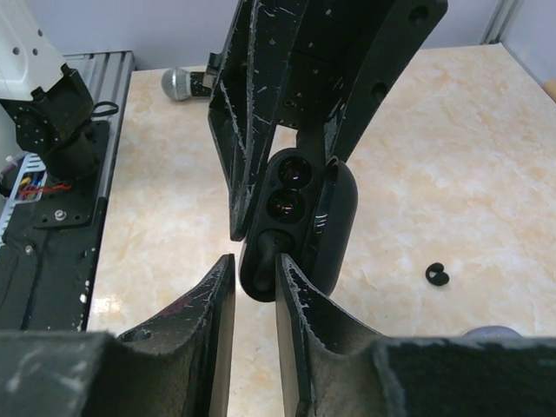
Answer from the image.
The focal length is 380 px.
Query: What's the camera's distance to the loose black earbud at (437, 274)? No need to be exact.
Result: 42 cm.
Query: From the camera's point of view, is the spot at pixel (440, 277) or the spot at pixel (513, 373) farther away?
Result: The farther one is the spot at pixel (440, 277).
Query: How far apart are the spot at pixel (326, 302) and the loose black earbud at (437, 274) in real space, point to point? No need to be exact.
Result: The distance is about 37 cm.
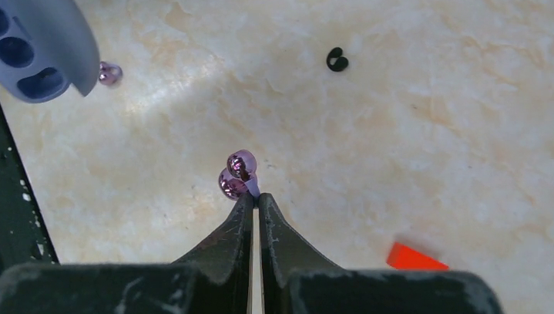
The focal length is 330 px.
Query: What's the camera's distance to the lilac earbud at (236, 175)? No need to be exact.
Result: 14 cm.
Query: How far apart are the lilac earbud at (236, 175) and the spot at pixel (0, 208) in real space, point to point? No need to be exact.
Result: The distance is about 40 cm.
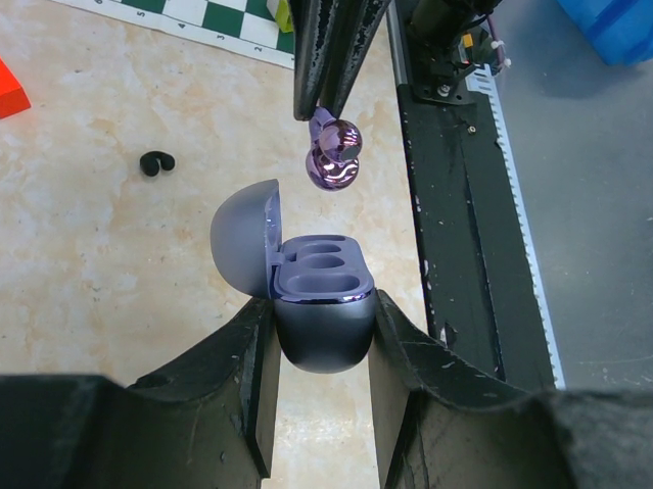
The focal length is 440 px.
Query: What's the camera's distance to the lilac charging case at (324, 341)? No need to be exact.
Result: 11 cm.
Query: How far apart are the spot at pixel (52, 84) and the black earbud at (155, 163) in real space, point to point? No need to be exact.
Result: The distance is about 11 cm.
